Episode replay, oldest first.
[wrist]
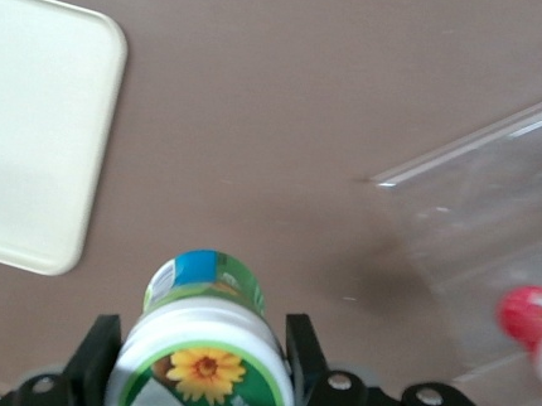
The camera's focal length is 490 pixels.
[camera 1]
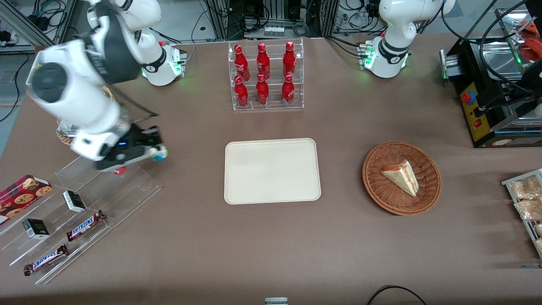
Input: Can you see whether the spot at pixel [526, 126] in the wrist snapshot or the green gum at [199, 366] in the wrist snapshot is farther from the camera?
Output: The spot at pixel [526, 126] in the wrist snapshot
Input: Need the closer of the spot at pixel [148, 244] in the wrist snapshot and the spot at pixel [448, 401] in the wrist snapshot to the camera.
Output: The spot at pixel [448, 401] in the wrist snapshot
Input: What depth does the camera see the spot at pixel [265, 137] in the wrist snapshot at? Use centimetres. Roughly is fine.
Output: ~47 centimetres
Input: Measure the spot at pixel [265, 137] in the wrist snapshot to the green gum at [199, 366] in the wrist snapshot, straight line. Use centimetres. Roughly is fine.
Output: ~36 centimetres
